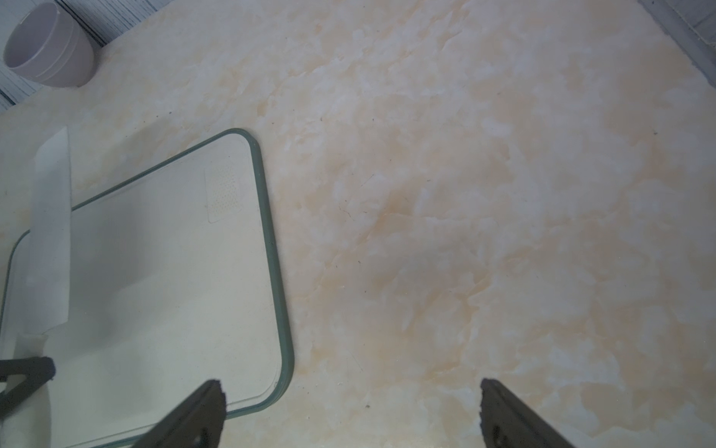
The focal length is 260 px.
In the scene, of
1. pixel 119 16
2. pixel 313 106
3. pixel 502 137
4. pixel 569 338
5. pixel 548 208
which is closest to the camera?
pixel 569 338

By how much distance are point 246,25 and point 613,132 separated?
0.417 metres

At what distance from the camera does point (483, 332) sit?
7.46 inches

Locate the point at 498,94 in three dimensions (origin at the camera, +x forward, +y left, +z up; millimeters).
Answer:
(233, -125, 108)

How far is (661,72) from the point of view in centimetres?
20.5

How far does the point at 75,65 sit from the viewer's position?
390mm

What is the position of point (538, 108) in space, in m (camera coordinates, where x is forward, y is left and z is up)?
(0.222, -0.153, 0.091)

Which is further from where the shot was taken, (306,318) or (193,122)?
(193,122)

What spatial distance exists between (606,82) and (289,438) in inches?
14.66

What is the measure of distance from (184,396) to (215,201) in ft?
0.581

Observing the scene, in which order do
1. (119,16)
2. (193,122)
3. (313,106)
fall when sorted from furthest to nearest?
(119,16), (193,122), (313,106)

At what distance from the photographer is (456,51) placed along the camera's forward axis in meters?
0.255

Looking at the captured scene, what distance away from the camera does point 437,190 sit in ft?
0.738

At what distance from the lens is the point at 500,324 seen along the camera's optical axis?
18.8 centimetres

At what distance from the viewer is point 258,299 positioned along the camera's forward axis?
236 mm

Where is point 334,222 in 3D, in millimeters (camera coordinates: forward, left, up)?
(240, 22, 1)

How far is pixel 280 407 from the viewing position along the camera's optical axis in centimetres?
21.1

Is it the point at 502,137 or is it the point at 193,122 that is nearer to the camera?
the point at 502,137

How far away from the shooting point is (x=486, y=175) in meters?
0.218

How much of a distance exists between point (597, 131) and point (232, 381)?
14.12 inches

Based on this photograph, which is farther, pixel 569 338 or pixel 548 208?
pixel 548 208

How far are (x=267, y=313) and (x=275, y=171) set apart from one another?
0.439 ft

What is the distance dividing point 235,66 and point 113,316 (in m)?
0.307
